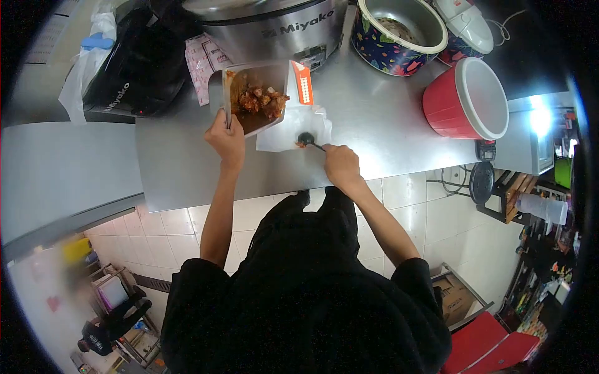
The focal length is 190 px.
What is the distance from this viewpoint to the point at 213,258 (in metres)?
0.364

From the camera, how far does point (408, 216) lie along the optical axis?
1296mm

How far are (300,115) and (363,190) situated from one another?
29.8 cm

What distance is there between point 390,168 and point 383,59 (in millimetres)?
325

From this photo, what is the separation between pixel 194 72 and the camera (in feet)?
1.618

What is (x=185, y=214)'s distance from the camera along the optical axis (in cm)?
148.0

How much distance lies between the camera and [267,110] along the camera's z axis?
1.373 ft

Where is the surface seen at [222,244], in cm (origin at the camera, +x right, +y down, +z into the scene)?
(-14.8, 11.9, 37.8)

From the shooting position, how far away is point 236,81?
391mm

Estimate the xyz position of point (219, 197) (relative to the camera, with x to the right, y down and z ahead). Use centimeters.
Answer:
(-14.0, 1.8, 35.4)

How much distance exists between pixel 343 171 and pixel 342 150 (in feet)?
0.151

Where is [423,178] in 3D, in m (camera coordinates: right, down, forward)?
(0.994, -0.079, 1.217)

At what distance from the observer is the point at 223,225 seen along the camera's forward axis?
37.2 centimetres

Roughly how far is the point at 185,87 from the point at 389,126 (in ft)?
2.214

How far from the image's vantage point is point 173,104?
0.533m

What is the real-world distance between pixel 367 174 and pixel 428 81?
40.4 centimetres

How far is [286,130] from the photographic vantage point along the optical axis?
0.519 metres
